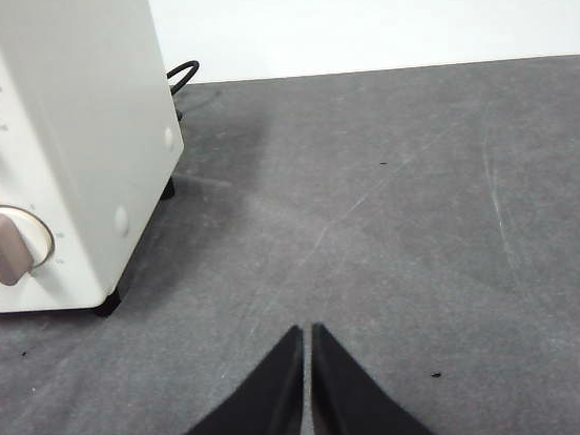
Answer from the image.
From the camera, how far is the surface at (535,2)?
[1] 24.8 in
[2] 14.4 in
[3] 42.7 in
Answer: [1] 24.8 in
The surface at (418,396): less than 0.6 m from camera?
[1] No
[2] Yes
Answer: [2] Yes
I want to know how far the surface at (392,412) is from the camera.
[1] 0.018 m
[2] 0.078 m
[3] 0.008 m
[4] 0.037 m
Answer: [2] 0.078 m
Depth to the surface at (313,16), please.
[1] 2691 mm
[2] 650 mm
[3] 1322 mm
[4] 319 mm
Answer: [2] 650 mm
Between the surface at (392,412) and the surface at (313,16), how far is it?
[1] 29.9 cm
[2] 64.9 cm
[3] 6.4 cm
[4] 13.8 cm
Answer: [2] 64.9 cm
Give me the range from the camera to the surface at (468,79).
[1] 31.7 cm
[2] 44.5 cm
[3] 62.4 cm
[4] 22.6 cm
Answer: [3] 62.4 cm
